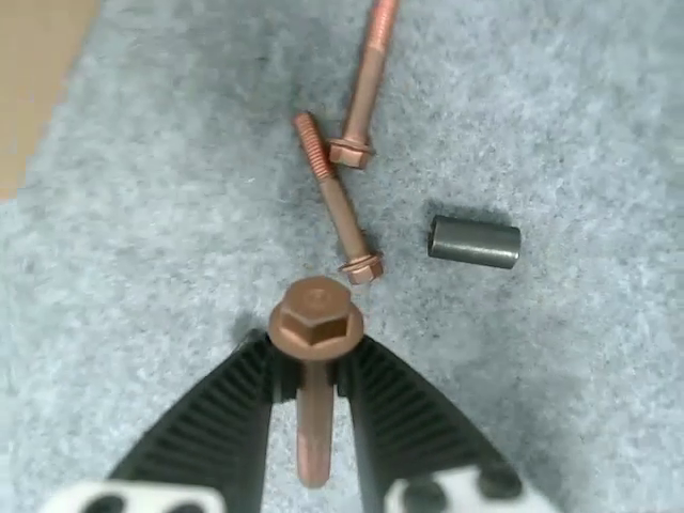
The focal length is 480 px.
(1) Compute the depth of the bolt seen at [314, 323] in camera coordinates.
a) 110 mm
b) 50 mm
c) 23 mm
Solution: a
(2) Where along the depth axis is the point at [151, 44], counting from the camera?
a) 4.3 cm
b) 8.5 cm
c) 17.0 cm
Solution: c
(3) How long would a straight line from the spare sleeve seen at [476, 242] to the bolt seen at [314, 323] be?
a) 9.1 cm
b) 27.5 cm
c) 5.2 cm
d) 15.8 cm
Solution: a
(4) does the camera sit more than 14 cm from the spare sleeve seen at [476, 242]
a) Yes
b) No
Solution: a
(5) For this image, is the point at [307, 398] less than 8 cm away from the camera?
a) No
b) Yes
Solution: a
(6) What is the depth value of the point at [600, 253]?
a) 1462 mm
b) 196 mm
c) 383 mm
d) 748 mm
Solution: b
